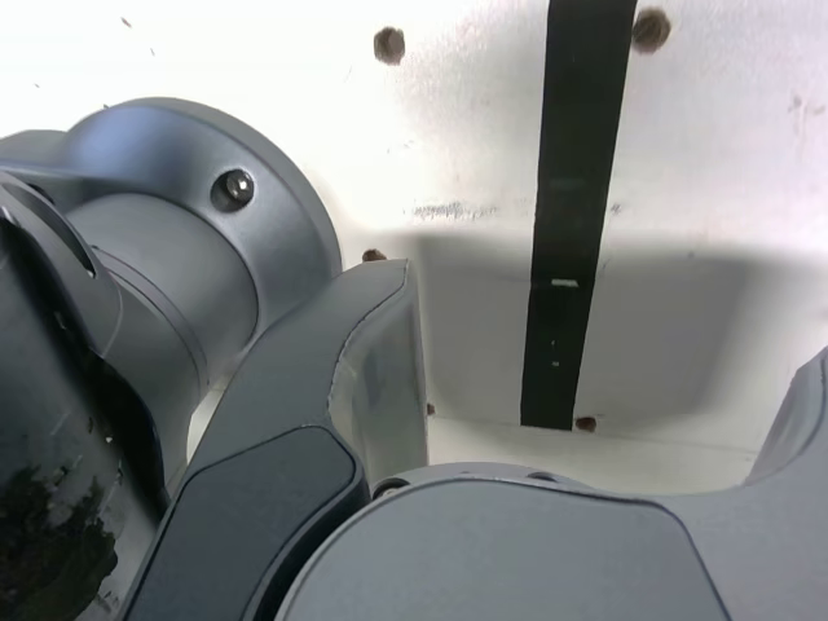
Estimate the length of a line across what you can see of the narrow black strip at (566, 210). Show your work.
Physical span: about 2.0 cm
Edges: (536, 206), (605, 217)
Apparent span = sqrt((605 - 536)^2 + (217 - 206)^2) = 70 px
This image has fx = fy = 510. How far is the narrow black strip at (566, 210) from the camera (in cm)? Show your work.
Depth = focal length * physical span / apparent span = 510 * 2.0 / 70 = 14.6 cm
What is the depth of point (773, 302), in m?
0.150
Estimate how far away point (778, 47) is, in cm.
11.5
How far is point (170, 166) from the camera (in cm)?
14.4
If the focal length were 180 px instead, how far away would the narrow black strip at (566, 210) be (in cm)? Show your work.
Depth = focal length * physical span / apparent span = 180 * 2.0 / 70 = 5.1 cm
